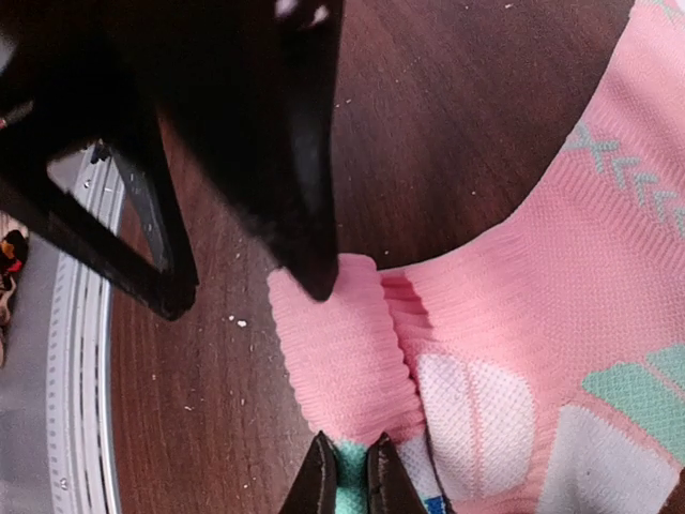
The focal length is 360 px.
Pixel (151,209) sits 9.8 cm from the camera.
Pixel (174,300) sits 9.8 cm from the camera.
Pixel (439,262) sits 10.6 cm from the camera.
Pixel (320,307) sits 9.8 cm from the camera.
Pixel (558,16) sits 12.0 cm from the camera.
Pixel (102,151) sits 30.6 cm from the camera.
